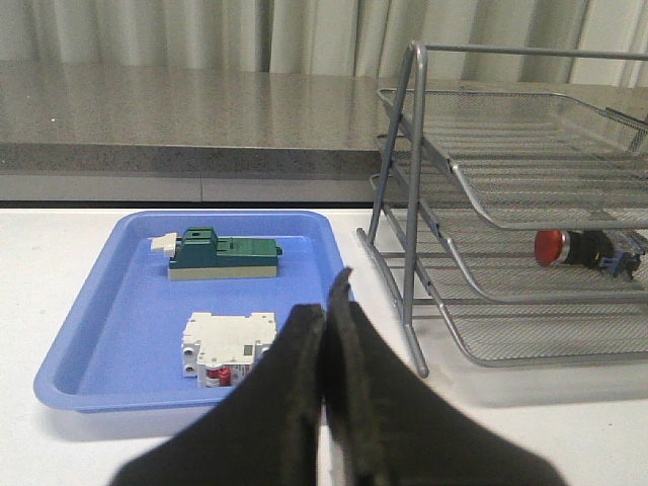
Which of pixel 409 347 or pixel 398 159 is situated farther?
pixel 398 159

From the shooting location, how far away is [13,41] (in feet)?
3.456

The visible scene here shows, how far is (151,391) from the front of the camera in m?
0.400

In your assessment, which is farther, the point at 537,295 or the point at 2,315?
the point at 2,315

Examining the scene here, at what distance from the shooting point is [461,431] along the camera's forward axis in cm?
6.6

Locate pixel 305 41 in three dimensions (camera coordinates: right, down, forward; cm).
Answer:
(-4.3, -40.4, 111.5)

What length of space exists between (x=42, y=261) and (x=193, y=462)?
23.23 inches

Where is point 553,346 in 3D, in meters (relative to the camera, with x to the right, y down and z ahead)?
(0.213, 0.116, 0.470)

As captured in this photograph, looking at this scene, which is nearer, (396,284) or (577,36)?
(396,284)

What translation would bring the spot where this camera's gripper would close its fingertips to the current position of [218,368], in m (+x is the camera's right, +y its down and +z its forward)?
(-0.081, 0.078, 0.268)

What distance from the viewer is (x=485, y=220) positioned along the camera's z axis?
1.204ft

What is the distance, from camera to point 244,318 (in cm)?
43.6

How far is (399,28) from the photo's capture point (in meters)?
1.125

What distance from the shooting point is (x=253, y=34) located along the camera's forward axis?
106.2cm

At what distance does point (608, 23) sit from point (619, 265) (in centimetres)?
104.3

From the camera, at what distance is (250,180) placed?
69.9 centimetres

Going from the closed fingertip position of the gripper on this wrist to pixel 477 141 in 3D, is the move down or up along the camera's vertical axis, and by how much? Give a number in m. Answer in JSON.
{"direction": "up", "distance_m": 0.122}

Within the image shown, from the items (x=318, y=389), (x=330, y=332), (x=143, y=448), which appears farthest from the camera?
(x=143, y=448)

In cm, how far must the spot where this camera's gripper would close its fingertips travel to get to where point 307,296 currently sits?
41.8

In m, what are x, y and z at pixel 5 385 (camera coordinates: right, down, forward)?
(-0.252, 0.128, 0.398)

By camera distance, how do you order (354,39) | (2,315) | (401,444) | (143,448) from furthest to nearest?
(354,39) > (2,315) > (143,448) > (401,444)

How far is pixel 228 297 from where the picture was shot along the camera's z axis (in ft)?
1.704

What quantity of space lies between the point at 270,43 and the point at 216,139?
49.1 cm

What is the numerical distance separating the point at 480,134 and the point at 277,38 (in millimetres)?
647

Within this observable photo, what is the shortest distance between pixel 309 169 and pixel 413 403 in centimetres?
63.6

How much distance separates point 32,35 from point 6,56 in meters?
0.069

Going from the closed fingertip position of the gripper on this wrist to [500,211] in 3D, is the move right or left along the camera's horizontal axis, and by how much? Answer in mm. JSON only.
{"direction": "right", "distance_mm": 134}
